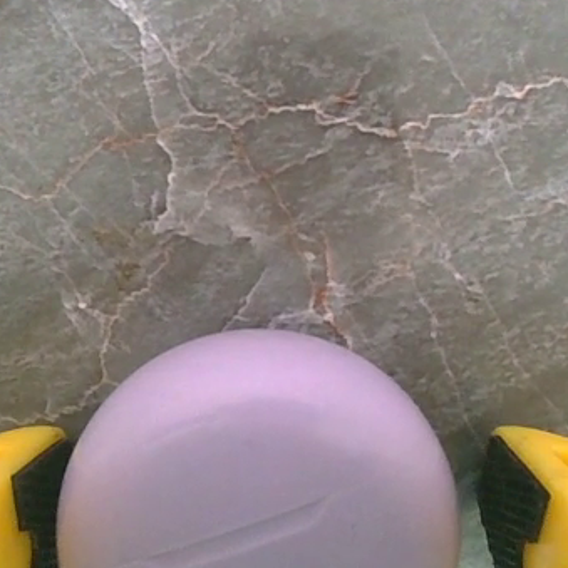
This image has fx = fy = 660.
Question: The pink disc @ <260, 476>, left or right of the fingertips, and how much? [centimeters] Return JSON. Positive means right.
Answer: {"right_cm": -0.2}

Question: What is the depth value of the pink disc @ <260, 476>? [centimeters] Return JSON.
Answer: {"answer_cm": 7.3}

